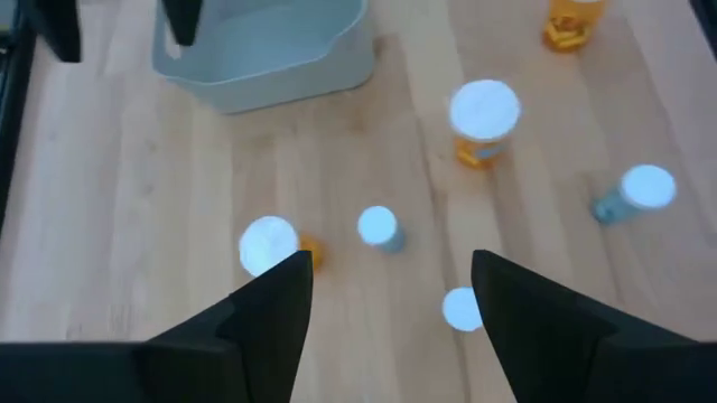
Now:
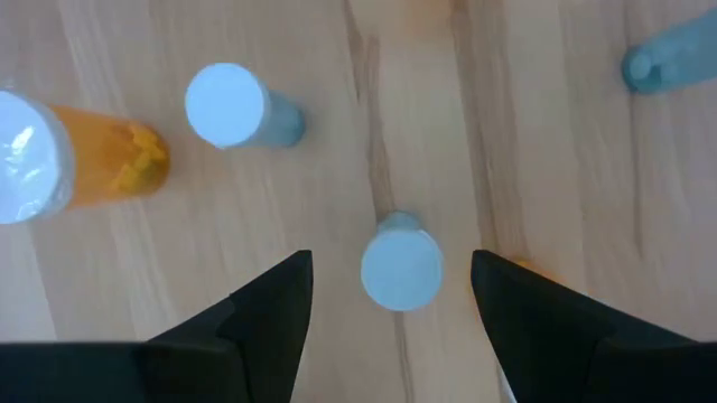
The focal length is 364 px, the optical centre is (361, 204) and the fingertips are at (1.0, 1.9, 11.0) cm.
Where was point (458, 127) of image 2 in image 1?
[495, 241]
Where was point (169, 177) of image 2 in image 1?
[323, 267]
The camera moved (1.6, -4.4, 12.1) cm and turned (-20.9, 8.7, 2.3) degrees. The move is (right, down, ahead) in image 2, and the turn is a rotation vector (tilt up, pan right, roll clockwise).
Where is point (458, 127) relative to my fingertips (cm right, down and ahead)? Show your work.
Same point in image 1: (495, 241)
Lens distortion: small
Corrected for the turn = (495, 241) rotated by (20.9, -8.7, -2.3) degrees = (437, 103)
Shift in y = 103 - 127 = -24 px
Pixels from centre = 103 - 204 = -101 px
Depth = (focal length * move down - pixels from centre * move ahead) / shift = (364 * (-4.4) - (-101) * 12.1) / (-24) = (-1601.6 - (-1222.1)) / (-24) = -379.5 / (-24) = 15.8 cm
Right of the camera = (x - centre x) * depth / focal length = (458 - 361) * 15.8 / 364 = 4.2 cm
Down from the camera = (y - centre y) * depth / focal length = (127 - 204) * 15.8 / 364 = -3.3 cm
From the fingertips = (right, down, depth) - fingertips = (4.2, -3.3, 15.8) - (1.0, 1.9, 11.0) = (3.2, -5.2, 4.8) cm
Between the fingers? no
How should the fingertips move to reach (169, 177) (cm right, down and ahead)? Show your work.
Same point in image 1: (323, 267)
Lens distortion: small
Corrected for the turn = (323, 267) rotated by (20.9, -8.7, -2.3) degrees = (265, 135)
Shift in x = 265 - 169 = 96 px
Pixels from centre = 265 - 361 = -96 px
Depth = (focal length * move right - pixels from centre * move ahead) / shift = (364 * 1.6 - (-96) * 12.1) / 96 = (582.4 - (-1161.6)) / 96 = 1744 / 96 = 18.2 cm
Right of the camera = (x - centre x) * depth / focal length = (169 - 361) * 18.2 / 364 = -9.6 cm
Down from the camera = (y - centre y) * depth / focal length = (177 - 204) * 18.2 / 364 = -1.3 cm
From the fingertips = (right, down, depth) - fingertips = (-9.6, -1.3, 18.2) - (1.0, 1.9, 11.0) = (-10.6, -3.2, 7.2) cm
Between the fingers? no
